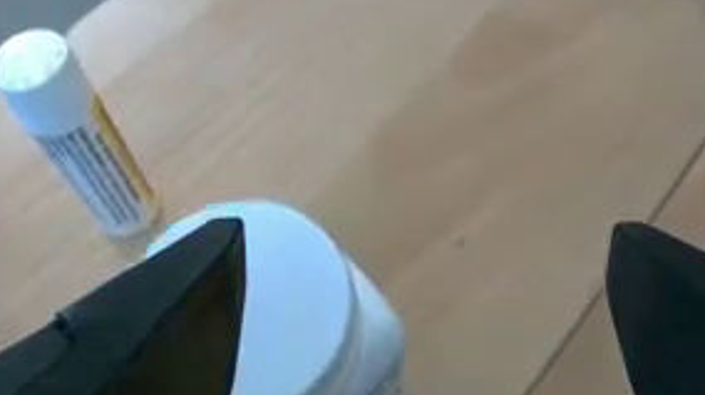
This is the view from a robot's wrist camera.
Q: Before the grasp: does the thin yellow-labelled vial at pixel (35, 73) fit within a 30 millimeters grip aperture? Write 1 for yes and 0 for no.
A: 1
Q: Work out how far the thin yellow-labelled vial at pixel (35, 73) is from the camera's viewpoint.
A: Estimated at 18.0 centimeters.
